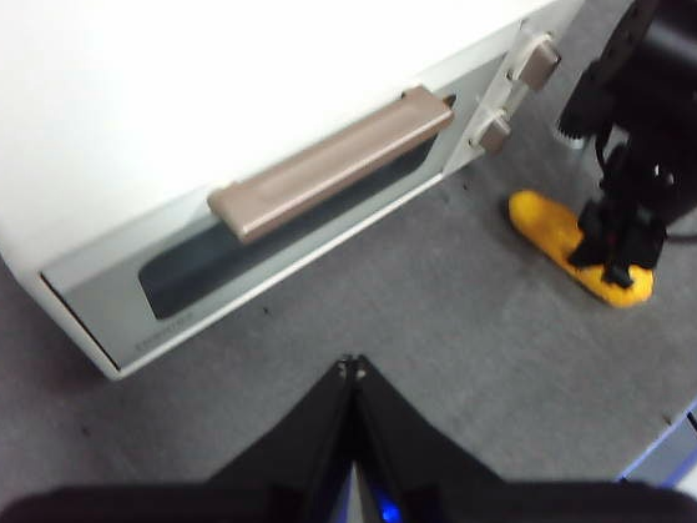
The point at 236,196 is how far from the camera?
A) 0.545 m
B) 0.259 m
B
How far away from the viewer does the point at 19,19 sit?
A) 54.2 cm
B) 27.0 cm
B
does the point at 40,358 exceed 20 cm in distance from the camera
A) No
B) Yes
B
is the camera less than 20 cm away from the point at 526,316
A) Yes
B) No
B
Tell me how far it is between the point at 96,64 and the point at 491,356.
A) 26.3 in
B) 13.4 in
B
